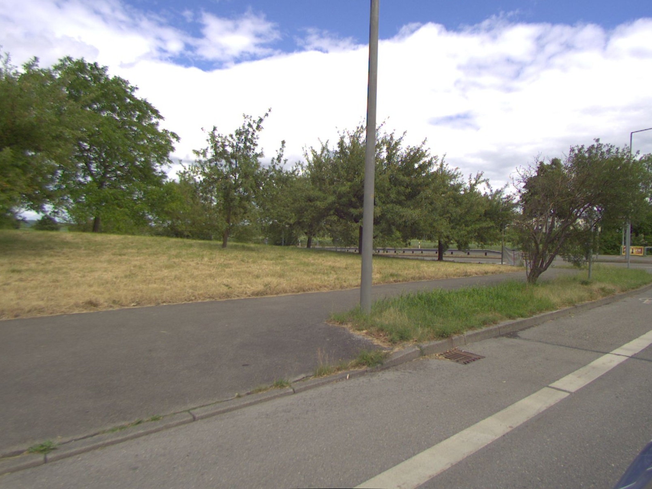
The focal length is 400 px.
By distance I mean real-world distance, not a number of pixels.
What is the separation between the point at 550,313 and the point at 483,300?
140 cm

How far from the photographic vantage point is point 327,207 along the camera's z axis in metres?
19.6

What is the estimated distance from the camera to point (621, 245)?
47287 millimetres

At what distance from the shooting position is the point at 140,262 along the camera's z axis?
34.7 feet

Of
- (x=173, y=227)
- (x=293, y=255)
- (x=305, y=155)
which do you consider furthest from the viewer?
(x=173, y=227)

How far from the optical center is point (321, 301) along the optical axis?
832cm

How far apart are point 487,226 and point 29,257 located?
21754mm

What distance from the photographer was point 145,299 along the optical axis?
7.80 meters

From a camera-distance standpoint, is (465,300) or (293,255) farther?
(293,255)

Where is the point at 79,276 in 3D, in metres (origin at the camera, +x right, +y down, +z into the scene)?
(-5.24, 0.64, 8.79)

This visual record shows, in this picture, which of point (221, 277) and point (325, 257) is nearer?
point (221, 277)

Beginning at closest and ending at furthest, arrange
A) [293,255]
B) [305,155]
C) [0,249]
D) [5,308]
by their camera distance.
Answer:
[5,308] < [0,249] < [293,255] < [305,155]

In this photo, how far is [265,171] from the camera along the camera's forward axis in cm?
1657

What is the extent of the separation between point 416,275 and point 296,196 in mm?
8024

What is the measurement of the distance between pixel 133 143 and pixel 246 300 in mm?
19316

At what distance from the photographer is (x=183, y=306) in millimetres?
7561

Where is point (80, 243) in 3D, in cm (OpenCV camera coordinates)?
(-772, -3, 1299)

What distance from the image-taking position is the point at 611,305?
30.9ft

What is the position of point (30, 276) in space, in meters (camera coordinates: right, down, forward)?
(-5.94, 0.62, 8.35)

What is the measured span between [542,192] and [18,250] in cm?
1332

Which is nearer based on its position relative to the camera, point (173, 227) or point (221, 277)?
point (221, 277)

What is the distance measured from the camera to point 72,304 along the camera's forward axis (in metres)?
7.05

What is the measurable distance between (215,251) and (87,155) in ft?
44.1
